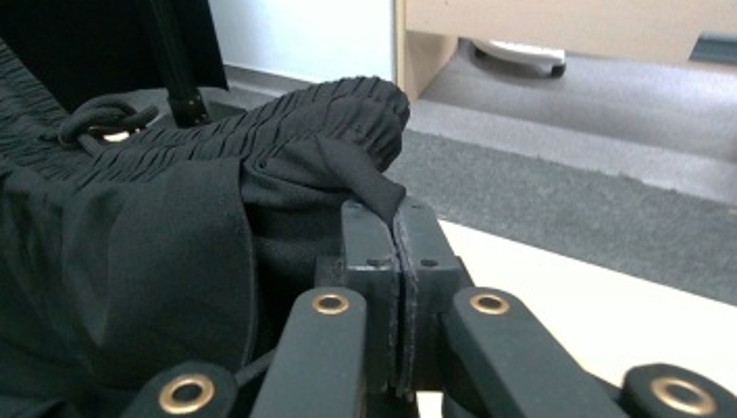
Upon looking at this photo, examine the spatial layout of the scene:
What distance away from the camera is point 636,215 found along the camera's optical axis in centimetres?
121.4

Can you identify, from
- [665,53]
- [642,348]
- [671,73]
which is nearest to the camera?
[642,348]

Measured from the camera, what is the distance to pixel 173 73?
1.511 meters

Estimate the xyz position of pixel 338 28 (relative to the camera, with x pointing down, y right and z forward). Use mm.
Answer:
(-611, -103, 1509)

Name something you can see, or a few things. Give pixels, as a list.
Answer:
- cloth (365, 175)

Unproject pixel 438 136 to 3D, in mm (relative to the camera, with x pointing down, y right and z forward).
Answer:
(-243, 230, 1519)

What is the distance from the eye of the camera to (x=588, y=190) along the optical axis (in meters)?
1.287

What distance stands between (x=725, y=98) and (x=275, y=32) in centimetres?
155.7

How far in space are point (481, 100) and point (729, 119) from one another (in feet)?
2.476

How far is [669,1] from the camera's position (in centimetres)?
107.4

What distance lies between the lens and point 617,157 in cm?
138.2

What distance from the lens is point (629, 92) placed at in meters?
1.621

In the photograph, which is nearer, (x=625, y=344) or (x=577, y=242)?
(x=625, y=344)

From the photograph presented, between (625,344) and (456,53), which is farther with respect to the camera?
(456,53)

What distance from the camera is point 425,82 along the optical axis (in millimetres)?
1725

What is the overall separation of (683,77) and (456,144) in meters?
0.897

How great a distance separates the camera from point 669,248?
1129 mm

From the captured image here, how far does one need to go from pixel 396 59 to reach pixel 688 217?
3.057ft
